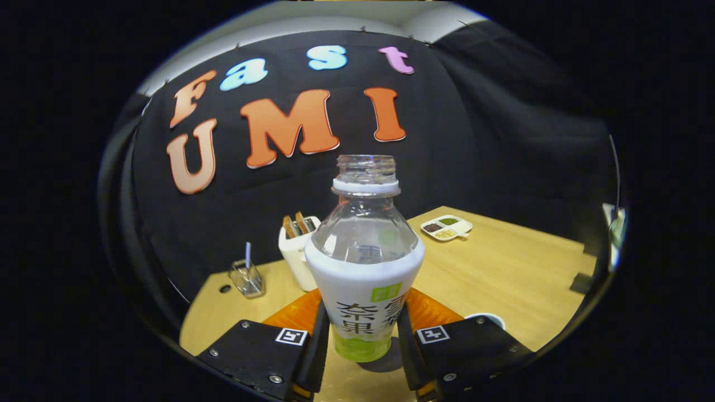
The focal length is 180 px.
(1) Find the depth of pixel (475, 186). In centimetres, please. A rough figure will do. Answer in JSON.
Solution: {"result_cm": 95}
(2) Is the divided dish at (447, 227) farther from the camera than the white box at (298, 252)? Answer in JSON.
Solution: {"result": true}
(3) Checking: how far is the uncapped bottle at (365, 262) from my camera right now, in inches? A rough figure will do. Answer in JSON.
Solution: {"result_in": 3}
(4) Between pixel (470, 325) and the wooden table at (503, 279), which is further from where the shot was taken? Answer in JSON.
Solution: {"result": "wooden table at (503, 279)"}
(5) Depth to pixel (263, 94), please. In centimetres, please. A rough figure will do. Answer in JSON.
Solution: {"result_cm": 50}
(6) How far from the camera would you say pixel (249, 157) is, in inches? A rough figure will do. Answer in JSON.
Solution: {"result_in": 21}
